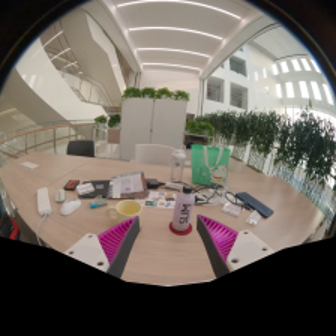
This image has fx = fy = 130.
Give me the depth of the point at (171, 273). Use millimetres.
About 263 millimetres

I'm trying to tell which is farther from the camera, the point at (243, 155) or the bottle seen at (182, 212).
The point at (243, 155)

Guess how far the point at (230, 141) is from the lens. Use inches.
About 156 inches

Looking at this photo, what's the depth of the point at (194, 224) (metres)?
About 0.48 metres

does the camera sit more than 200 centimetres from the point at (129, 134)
Yep

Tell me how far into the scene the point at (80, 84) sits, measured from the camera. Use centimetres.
About 332 centimetres

